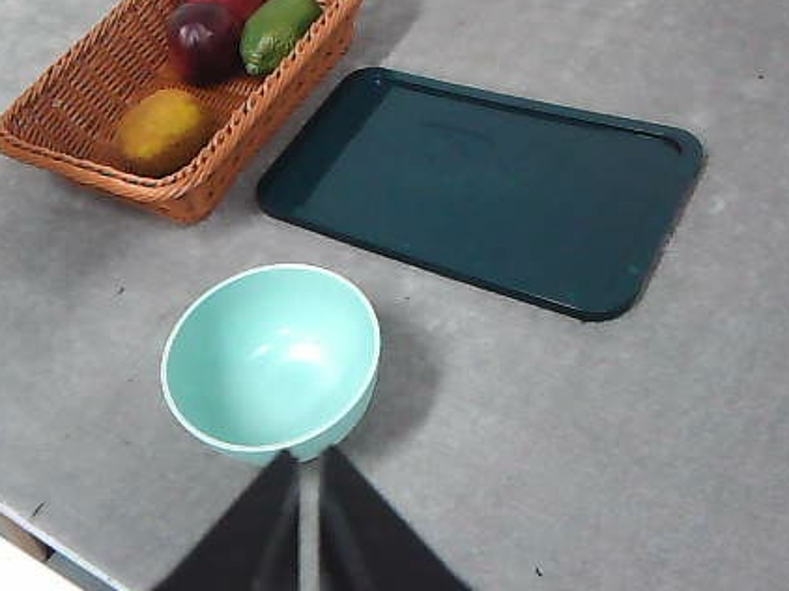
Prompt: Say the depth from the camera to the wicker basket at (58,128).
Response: Maybe 660 mm.

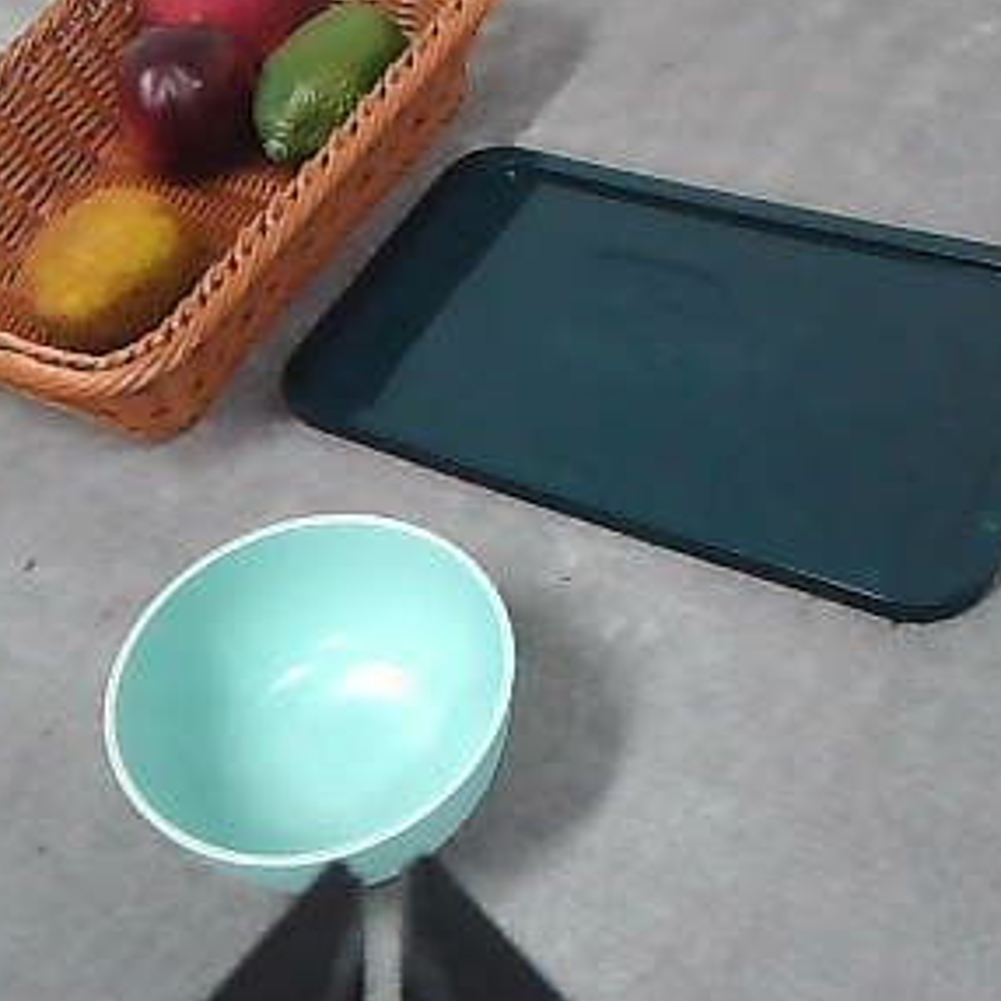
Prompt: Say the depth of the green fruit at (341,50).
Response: Maybe 643 mm.

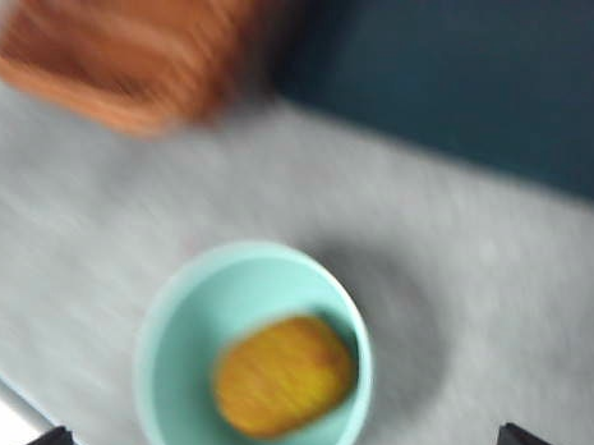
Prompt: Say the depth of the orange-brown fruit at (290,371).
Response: Maybe 271 mm.

